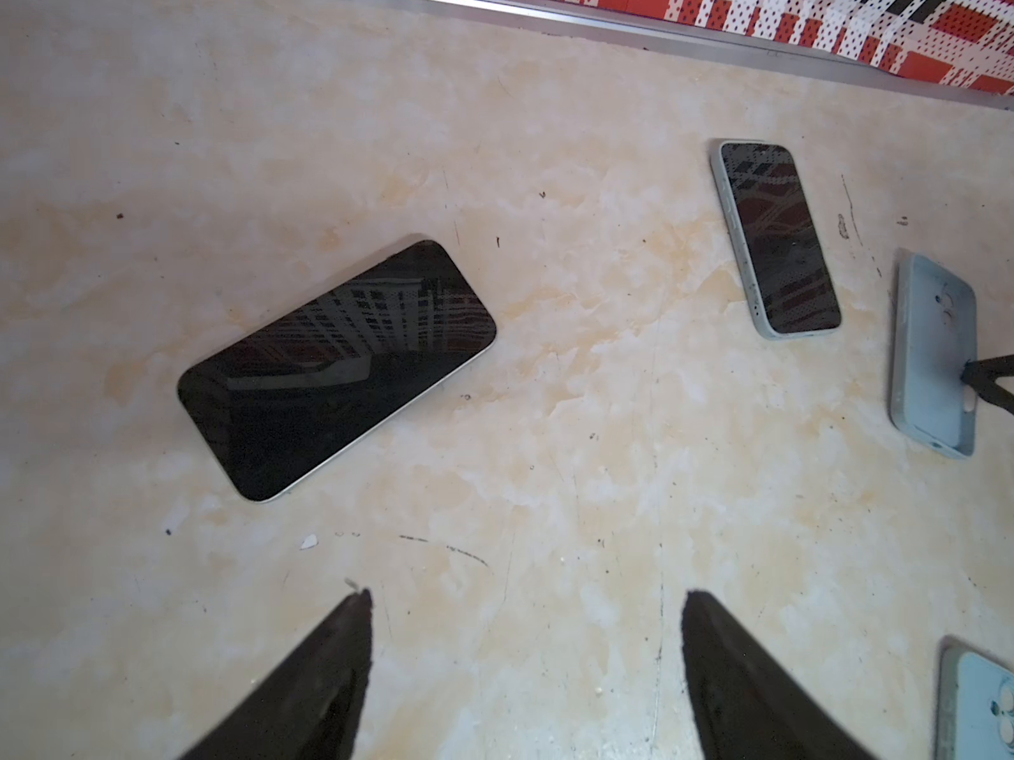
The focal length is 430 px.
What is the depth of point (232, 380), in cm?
20.5
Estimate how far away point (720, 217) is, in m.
0.325
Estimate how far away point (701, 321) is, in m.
0.297
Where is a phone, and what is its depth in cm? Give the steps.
Location: (776, 245)
Edges: (750, 141), (802, 336)
Span in the image = √((802 - 750)² + (336 - 141)²) = 202 px
Real span ≈ 15.0 cm
Depth = focal length · real span / span in the image = 430 · 15.0 / 202 = 31.9 cm
